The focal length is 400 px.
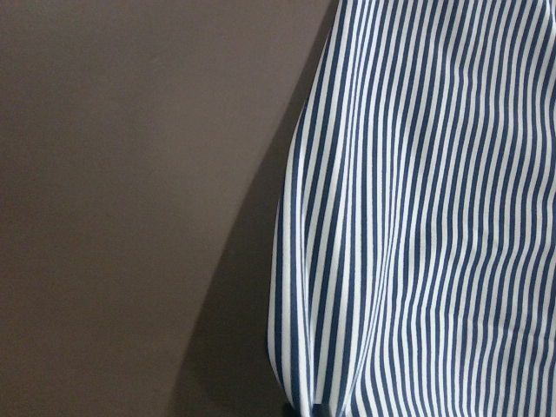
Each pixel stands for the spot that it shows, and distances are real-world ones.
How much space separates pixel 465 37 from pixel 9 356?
31.6cm

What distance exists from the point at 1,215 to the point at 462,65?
27.9 cm

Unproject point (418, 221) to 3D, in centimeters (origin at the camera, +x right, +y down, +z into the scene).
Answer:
(8.1, 0.6, 23.3)

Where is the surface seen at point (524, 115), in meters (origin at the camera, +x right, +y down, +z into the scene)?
(0.154, -0.060, 0.252)

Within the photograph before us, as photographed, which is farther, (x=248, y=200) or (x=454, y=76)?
(x=454, y=76)

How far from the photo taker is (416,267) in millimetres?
228

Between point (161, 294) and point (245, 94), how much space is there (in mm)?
121

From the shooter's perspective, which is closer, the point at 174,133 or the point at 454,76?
the point at 174,133

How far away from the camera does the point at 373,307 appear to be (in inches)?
8.19

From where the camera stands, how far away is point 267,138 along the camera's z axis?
9.06 inches

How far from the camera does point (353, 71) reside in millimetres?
235

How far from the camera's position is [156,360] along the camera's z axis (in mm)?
205

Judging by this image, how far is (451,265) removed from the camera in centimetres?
23.4

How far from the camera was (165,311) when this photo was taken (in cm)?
20.9

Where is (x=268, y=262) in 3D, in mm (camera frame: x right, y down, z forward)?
(-5, 28, 220)

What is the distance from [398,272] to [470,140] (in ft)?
0.31

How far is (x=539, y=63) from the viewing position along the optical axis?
0.850ft

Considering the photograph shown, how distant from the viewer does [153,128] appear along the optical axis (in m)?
0.23

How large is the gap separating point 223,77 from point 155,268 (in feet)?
0.38

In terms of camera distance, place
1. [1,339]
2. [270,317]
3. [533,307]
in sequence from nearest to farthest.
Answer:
[270,317]
[1,339]
[533,307]

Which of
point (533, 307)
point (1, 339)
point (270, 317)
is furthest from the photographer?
point (533, 307)

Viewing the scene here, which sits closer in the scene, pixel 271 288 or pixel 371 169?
pixel 271 288

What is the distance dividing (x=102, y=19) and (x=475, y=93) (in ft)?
0.74
